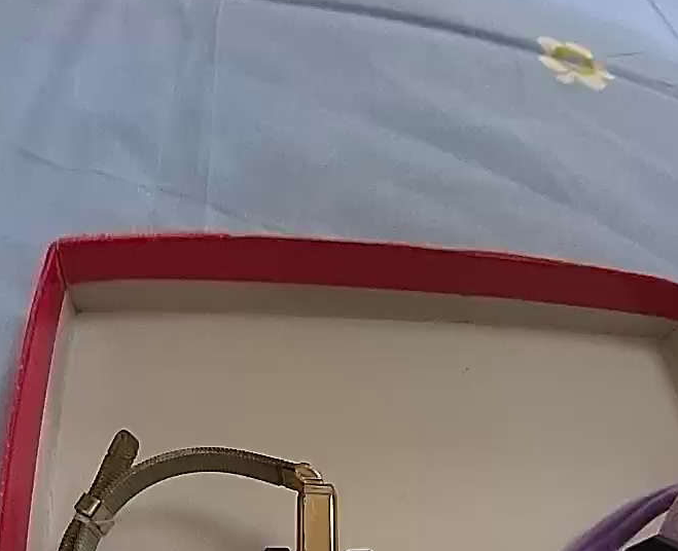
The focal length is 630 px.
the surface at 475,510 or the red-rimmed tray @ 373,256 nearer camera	surface at 475,510
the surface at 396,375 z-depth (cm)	18
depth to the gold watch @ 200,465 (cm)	14
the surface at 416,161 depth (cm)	24
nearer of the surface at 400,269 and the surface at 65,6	surface at 400,269
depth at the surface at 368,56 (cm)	28
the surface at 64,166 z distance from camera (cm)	21
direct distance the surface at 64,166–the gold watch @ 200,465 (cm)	13
